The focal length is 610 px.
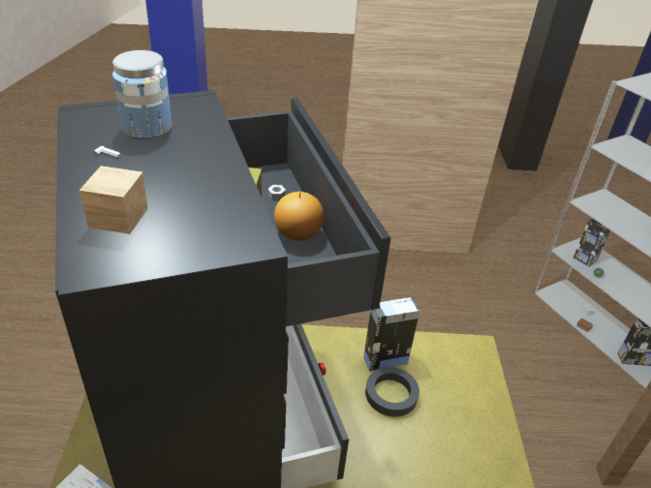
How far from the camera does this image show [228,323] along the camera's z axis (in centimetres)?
73.7

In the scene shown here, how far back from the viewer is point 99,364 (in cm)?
70.9

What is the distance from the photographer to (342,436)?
1.042 m

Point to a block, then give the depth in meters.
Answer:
(114,199), 0.684 meters

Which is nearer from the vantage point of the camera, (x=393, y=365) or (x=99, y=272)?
(x=99, y=272)

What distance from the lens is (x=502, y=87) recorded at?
2.511 meters

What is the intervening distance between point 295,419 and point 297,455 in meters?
0.174

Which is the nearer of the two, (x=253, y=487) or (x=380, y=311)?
(x=253, y=487)

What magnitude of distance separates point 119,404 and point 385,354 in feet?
2.224

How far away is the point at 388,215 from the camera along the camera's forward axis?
9.584 feet

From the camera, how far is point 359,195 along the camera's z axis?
0.837 meters

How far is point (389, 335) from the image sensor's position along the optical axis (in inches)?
50.34

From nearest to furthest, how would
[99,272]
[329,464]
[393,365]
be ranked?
1. [99,272]
2. [329,464]
3. [393,365]

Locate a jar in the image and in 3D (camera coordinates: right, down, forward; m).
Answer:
(141, 94), at (-0.257, -0.210, 0.836)

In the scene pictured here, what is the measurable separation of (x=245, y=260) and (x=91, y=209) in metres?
0.194

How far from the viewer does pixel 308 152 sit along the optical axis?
3.228 feet

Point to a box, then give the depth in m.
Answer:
[390,333], 1.275 m

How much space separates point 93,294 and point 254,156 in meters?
0.517

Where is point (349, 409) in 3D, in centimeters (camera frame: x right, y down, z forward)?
(4.9, 34.1, 125.8)

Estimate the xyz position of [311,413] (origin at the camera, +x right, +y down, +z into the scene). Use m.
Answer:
(-0.028, 0.334, 1.194)
